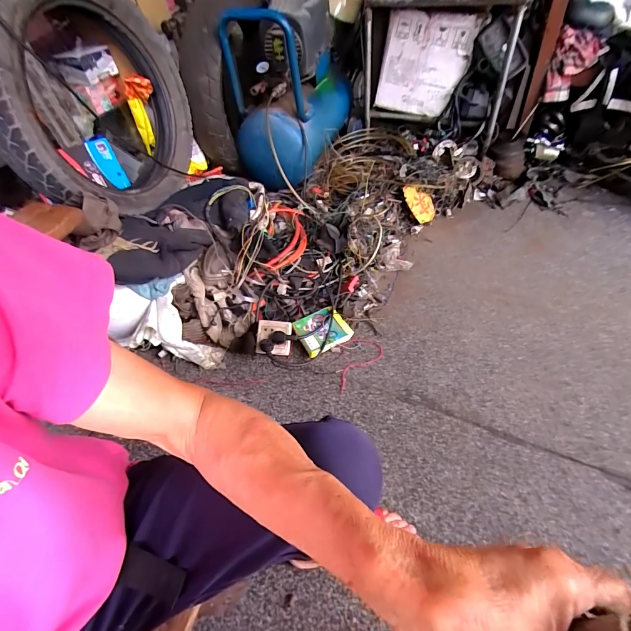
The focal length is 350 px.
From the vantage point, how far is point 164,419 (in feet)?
0.866

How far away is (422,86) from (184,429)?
1.482 metres

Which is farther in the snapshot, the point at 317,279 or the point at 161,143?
the point at 161,143

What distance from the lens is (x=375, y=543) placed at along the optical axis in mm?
184

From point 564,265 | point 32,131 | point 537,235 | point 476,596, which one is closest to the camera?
point 476,596

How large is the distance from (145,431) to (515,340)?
869 mm

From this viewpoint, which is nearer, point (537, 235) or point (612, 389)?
point (612, 389)

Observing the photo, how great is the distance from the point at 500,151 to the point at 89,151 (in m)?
1.362

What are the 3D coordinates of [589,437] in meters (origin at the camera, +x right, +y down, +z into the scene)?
(0.559, 0.249, 0.709)

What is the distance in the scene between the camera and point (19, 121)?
0.710 meters

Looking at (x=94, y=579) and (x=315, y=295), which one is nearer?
(x=94, y=579)

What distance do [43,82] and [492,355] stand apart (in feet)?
4.316

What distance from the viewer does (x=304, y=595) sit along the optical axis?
59.1cm

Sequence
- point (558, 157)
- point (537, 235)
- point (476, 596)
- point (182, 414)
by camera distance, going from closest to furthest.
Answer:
point (476, 596) < point (182, 414) < point (537, 235) < point (558, 157)

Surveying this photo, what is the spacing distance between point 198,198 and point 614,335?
3.933 ft

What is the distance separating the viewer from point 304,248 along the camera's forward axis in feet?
3.445

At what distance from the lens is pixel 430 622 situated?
15.6 centimetres

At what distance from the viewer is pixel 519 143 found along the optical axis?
127.1 cm

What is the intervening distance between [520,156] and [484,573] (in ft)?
4.821

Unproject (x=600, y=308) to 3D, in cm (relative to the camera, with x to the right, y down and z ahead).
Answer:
(75.0, -1.9, 91.6)

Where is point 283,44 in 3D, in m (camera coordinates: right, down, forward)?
(-0.097, -0.818, 1.052)

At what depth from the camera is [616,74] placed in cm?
112.2

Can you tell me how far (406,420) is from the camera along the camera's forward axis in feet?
2.524
